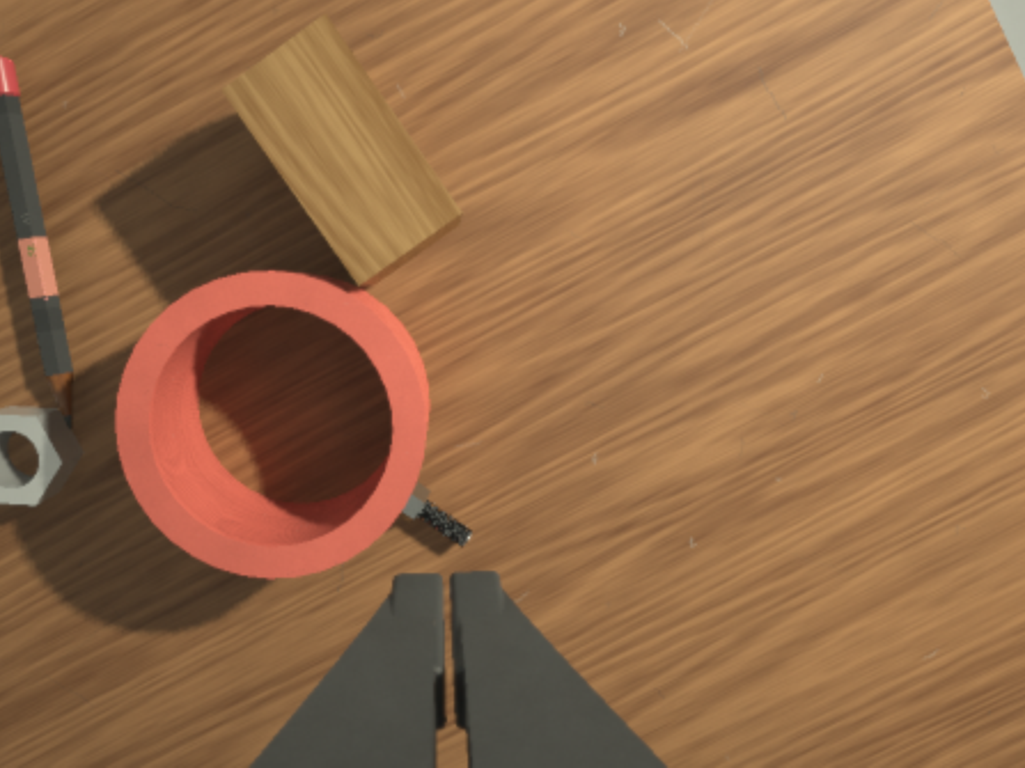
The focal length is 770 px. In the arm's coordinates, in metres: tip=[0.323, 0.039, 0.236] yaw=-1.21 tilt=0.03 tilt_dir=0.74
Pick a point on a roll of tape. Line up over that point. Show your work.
Roll of tape: pixel (198, 477)
Where the gripper would land: (446, 427)
Offset right in the image ≈ -0.085 m
Offset up in the image ≈ -0.011 m
Image right, in the arm's axes = (cos(yaw), sin(yaw)) = (cos(-1.21), sin(-1.21)) = (0.353, -0.936)
Image up, in the arm's axes = (-sin(yaw), cos(yaw)) = (0.936, 0.353)
Move = offset right × image right + offset up × image up = -0.085 × (0.353, -0.936) + (-0.011) × (0.936, 0.353) = (-0.040, 0.076) m
New position = tip + move = (0.323, 0.039) + (-0.040, 0.076) = (0.283, 0.115) m
Distance to move = √((-0.040)² + 0.076²) = 0.086 m
Lined up before moving (within 0.02 m)? 0.086 ≥ 0.02, so no
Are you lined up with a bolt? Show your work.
Bolt: pixel (434, 516)
Where the gripper would land: (446, 427)
Offset right in the image ≈ -0.005 m
Offset up in the image ≈ -0.031 m
Image right, in the arm's axes = (cos(yaw), sin(yaw)) = (cos(-1.21), sin(-1.21)) = (0.353, -0.936)
Image up, in the arm's axes = (-sin(yaw), cos(yaw)) = (0.936, 0.353)
Move = offset right × image right + offset up × image up = -0.005 × (0.353, -0.936) + (-0.031) × (0.936, 0.353) = (-0.031, -0.006) m
New position = tip + move = (0.323, 0.039) + (-0.031, -0.006) = (0.292, 0.033) m
Distance to move = √((-0.031)² + (-0.006)²) = 0.032 m
Lined up (within 0.02 m)? 0.032 ≥ 0.02, so no
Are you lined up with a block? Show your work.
Block: pixel (345, 152)
Where the gripper would land: (446, 427)
Offset right in the image ≈ -0.027 m
Offset up in the image ≈ 0.093 m
Image right, in the arm's axes = (cos(yaw), sin(yaw)) = (cos(-1.21), sin(-1.21)) = (0.353, -0.936)
Image up, in the arm's axes = (-sin(yaw), cos(yaw)) = (0.936, 0.353)
Move = offset right × image right + offset up × image up = -0.027 × (0.353, -0.936) + 0.093 × (0.936, 0.353) = (0.078, 0.058) m
New position = tip + move = (0.323, 0.039) + (0.078, 0.058) = (0.401, 0.097) m
Distance to move = √(0.078² + 0.058²) = 0.097 m
Lined up (within 0.02 m)? 0.097 ≥ 0.02, so no
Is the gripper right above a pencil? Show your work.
Pencil: pixel (30, 228)
Where the gripper would land: (446, 427)
Offset right in the image ≈ -0.144 m
Offset up in the image ≈ 0.077 m
Image right, in the arm's axes = (cos(yaw), sin(yaw)) = (cos(-1.21), sin(-1.21)) = (0.353, -0.936)
Image up, in the arm's axes = (-sin(yaw), cos(yaw)) = (0.936, 0.353)
Move = offset right × image right + offset up × image up = -0.144 × (0.353, -0.936) + 0.077 × (0.936, 0.353) = (0.021, 0.162) m
New position = tip + move = (0.323, 0.039) + (0.021, 0.162) = (0.344, 0.201) m
Distance to move = √(0.021² + 0.162²) = 0.163 m
Lined up (within 0.02 m)? 0.163 ≥ 0.02, so no
